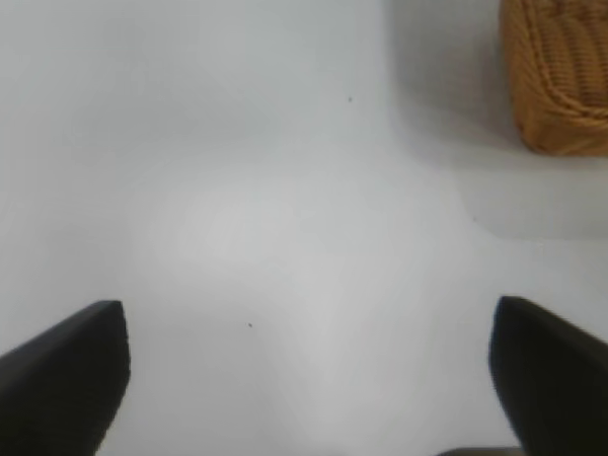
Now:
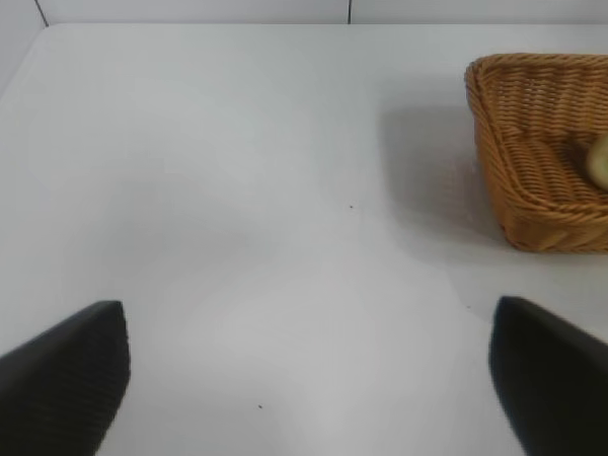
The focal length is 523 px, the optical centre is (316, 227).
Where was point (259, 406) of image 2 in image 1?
[249, 325]
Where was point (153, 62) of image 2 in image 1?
out of view
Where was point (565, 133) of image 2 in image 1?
[605, 7]
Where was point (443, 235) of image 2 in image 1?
[452, 133]
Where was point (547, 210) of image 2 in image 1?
[579, 115]
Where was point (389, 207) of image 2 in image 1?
[394, 97]
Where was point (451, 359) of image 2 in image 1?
[451, 274]
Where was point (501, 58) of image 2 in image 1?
out of view
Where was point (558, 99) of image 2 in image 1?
out of view
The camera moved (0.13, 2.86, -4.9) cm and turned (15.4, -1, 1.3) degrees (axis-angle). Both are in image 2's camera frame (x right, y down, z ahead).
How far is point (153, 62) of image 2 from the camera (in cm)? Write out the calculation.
Same point in image 1: out of view, so can't triangulate
Depth: about 60.6 cm
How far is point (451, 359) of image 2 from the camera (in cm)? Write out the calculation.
Same point in image 1: (451, 274)
Lens distortion: small
Corrected for the turn = (451, 274) rotated by (-15.4, 1, -1.3) degrees = (472, 420)
Disparity in y = 420 - 359 = 61 px
Pixels from centre = 420 - 227 = 193 px
Depth = (focal length * move down - pixels from centre * move ahead) / disparity = (523 * 2.86 - 193 * (-4.9)) / 61 = (1495.78 - (-945.7)) / 61 = 2441.48 / 61 = 40.0 cm
